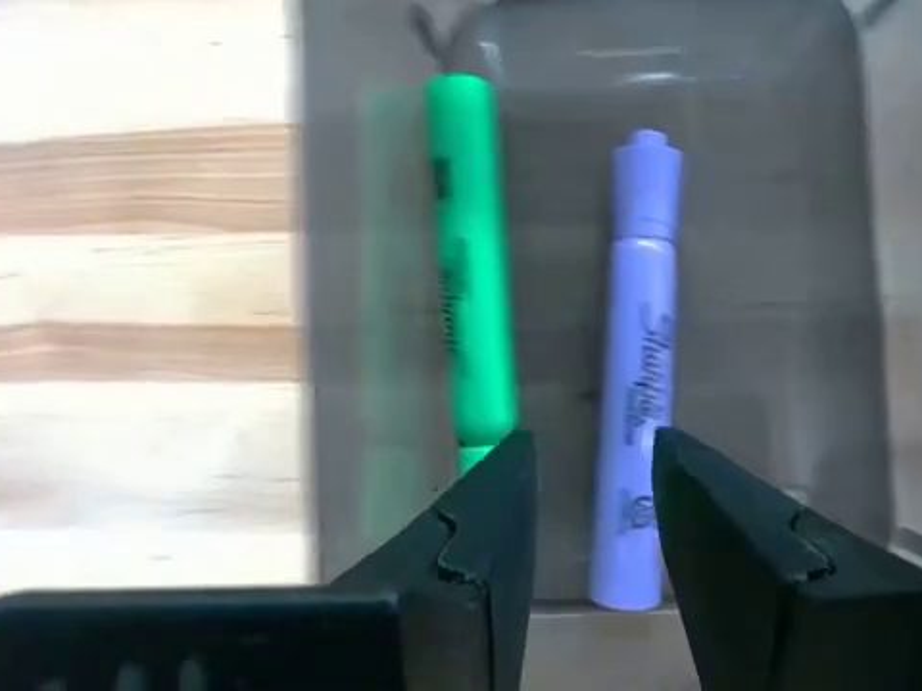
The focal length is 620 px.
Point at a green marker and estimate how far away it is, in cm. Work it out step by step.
Location: (463, 125)
Opposite edges: (440, 274), (507, 269)
Size in the image = sqrt((507 - 440)**2 + (274 - 269)**2) = 67 px
Real size ~ 1.8 cm
Distance = focal length * real size / size in the image = 620 * 1.8 / 67 = 16.7 cm
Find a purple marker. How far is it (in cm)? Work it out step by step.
Location: (627, 565)
Opposite edges: (624, 609), (649, 130)
Size in the image = sqrt((649 - 624)**2 + (609 - 130)**2) = 480 px
Real size ~ 12.9 cm
Distance = focal length * real size / size in the image = 620 * 12.9 / 480 = 16.7 cm
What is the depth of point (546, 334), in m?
0.175
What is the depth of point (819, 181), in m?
0.173
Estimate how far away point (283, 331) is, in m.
0.178
